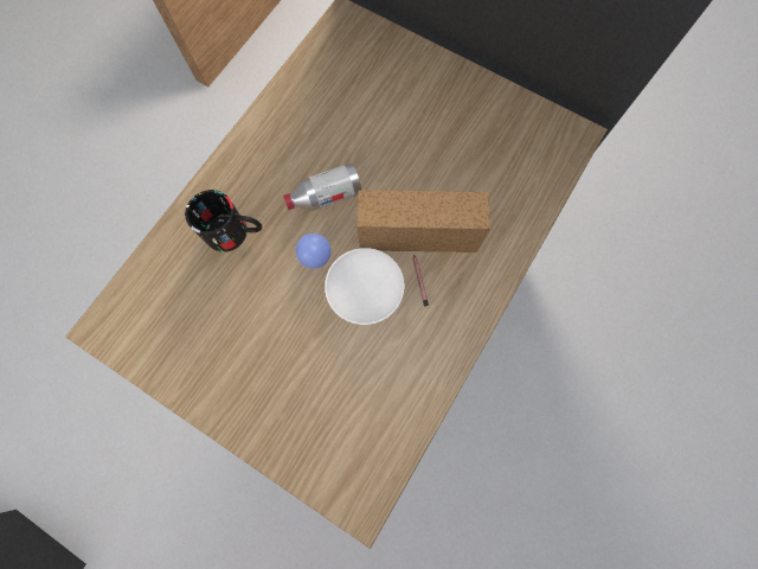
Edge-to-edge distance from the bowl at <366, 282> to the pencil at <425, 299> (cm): 4
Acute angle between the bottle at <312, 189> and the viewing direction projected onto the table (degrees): 71
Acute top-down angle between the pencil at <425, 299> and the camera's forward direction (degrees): 10
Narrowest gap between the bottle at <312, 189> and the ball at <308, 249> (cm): 5
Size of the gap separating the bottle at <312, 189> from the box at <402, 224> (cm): 4
